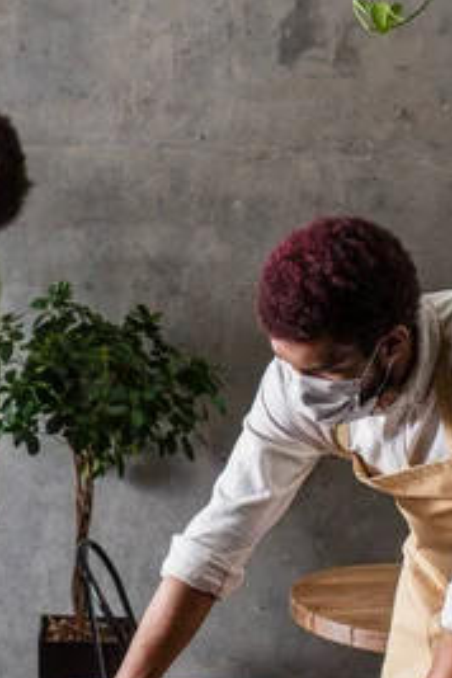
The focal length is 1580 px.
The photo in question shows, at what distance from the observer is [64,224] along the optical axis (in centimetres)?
456

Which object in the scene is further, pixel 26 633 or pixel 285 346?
pixel 26 633

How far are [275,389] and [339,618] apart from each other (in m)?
1.30

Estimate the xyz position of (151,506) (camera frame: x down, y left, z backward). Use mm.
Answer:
(492, 220, -4641)

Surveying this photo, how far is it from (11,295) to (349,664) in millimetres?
1481

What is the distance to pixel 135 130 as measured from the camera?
15.0 feet

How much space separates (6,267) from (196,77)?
78 centimetres

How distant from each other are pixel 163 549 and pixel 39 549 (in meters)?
0.36

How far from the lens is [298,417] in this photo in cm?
233

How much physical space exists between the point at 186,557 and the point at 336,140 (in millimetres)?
2430

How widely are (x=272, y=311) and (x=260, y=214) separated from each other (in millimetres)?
2539

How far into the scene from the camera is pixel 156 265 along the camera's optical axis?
460 cm

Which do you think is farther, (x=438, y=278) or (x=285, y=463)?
(x=438, y=278)

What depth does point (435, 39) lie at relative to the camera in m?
4.61

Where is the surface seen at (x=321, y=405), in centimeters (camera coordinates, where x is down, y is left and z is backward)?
(9, -13, -224)

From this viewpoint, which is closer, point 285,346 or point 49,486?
point 285,346

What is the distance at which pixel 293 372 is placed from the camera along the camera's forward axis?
2.26 m

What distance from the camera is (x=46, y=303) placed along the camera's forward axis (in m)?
4.28

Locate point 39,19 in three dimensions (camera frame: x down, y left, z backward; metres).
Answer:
(-0.92, 0.54, -4.52)

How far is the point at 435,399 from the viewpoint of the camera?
7.48ft

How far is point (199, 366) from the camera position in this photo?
4.28m
